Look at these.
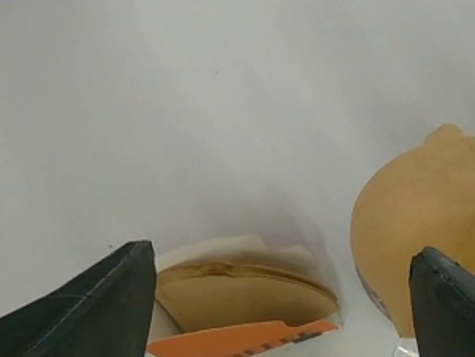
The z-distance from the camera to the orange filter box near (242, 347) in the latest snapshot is 47.5 centimeters.
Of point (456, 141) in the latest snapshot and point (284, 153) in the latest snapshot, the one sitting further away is point (284, 153) in the latest snapshot.
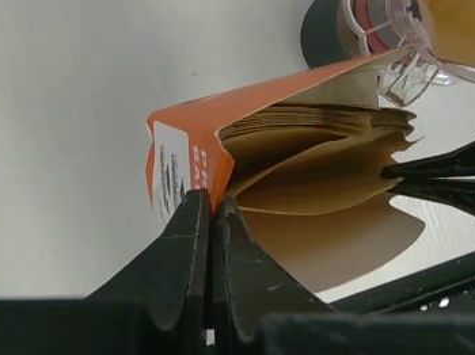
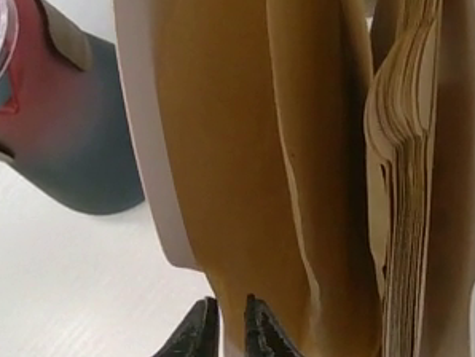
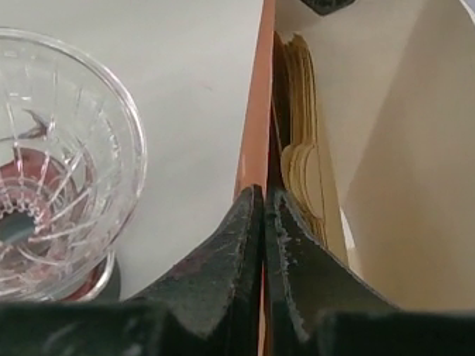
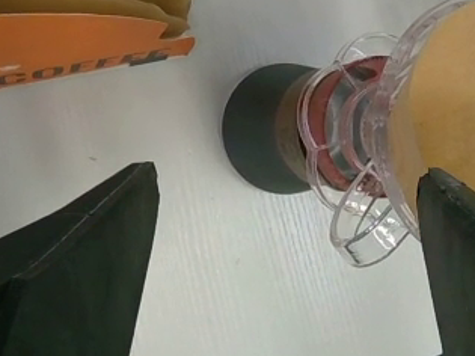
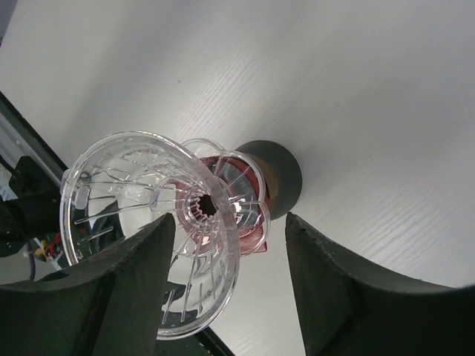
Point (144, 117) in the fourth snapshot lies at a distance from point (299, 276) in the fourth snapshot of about 36.7 centimeters.
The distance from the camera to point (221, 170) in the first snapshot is 57.8 centimeters.
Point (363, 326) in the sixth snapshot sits 6.2 centimeters from the camera.
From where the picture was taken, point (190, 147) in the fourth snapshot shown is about 43.9 centimeters away.
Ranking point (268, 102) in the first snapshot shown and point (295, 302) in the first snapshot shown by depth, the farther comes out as point (268, 102) in the first snapshot shown.
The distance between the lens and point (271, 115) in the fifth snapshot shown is 34.8 centimeters.
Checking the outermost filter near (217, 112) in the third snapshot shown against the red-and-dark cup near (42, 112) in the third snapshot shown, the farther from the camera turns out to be the red-and-dark cup.
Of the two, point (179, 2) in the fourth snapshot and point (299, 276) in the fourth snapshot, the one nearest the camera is point (299, 276) in the fourth snapshot.
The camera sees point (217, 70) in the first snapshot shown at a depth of 60.9 centimeters.
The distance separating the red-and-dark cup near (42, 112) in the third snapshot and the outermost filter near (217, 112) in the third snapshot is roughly 13.1 centimeters.
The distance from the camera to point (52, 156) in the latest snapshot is 45.2 centimeters.
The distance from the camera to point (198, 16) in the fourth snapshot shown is 49.1 centimeters.
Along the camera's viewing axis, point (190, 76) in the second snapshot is 42.9 centimeters out.
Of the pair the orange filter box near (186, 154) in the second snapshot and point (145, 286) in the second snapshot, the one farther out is the orange filter box near (186, 154) in the second snapshot.
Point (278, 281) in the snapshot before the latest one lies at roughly 42.3 centimeters from the camera.
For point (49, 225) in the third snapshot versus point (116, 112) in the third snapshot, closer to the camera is point (116, 112) in the third snapshot.
